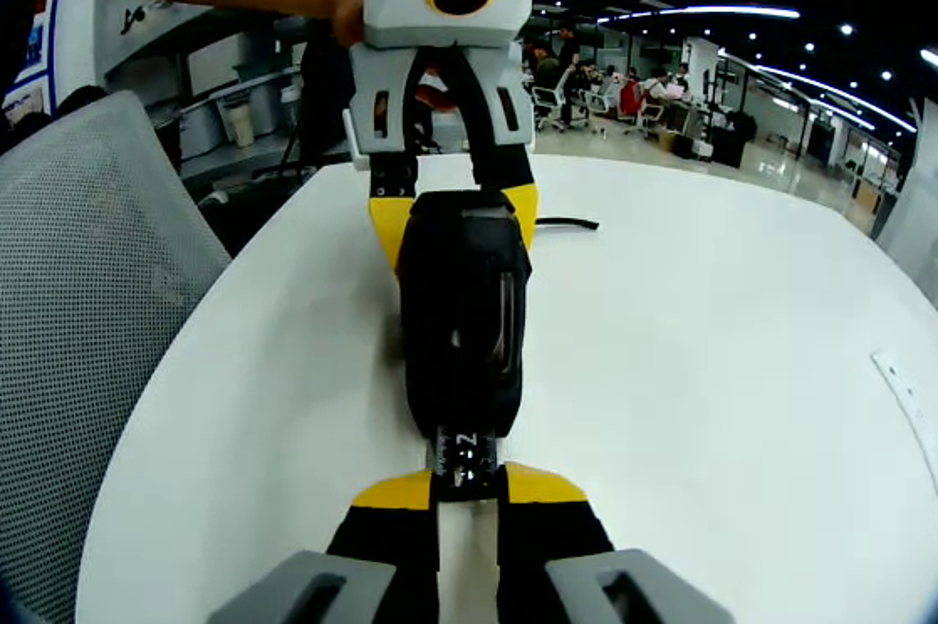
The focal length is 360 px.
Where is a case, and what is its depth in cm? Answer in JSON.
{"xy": [460, 302], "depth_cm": 11.3}
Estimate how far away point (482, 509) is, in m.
0.118
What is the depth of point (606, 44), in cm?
421.3
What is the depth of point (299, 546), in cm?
10.2
